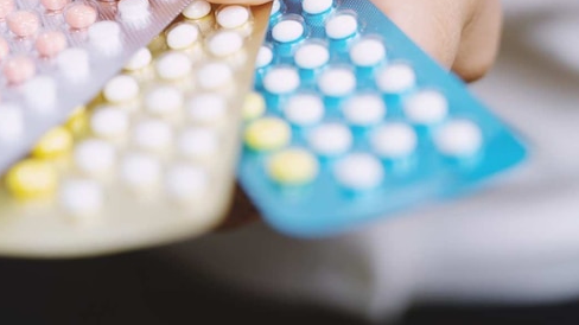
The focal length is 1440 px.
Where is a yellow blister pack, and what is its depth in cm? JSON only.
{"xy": [133, 151], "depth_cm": 22.1}
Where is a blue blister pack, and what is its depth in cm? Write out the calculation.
Pixel: (357, 116)
Endpoints: (258, 59), (476, 185)
Apparent span = √((476 − 258)² + (185 − 59)²) = 252 px
Real span ≈ 3.8 cm
Distance = focal length × real span ÷ apparent span = 1440 × 3.8 ÷ 252 = 21.7 cm
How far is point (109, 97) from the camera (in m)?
0.23
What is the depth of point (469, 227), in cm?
33.1
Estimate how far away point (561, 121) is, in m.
0.33
